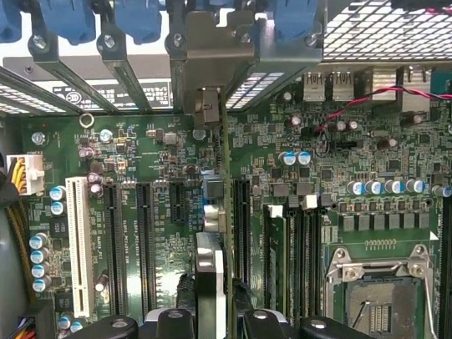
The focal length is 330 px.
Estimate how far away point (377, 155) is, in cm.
21.6
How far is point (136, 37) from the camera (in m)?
0.092
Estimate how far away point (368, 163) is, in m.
0.216
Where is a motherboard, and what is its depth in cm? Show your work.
Pixel: (334, 209)
Endpoints: (29, 218), (442, 231)
Span in the image = √((442 − 29)² + (231 − 218)²) = 413 px
Physical span ≈ 27.5 cm
Depth = focal length × physical span ÷ span in the image = 330 × 27.5 ÷ 413 = 22.0 cm
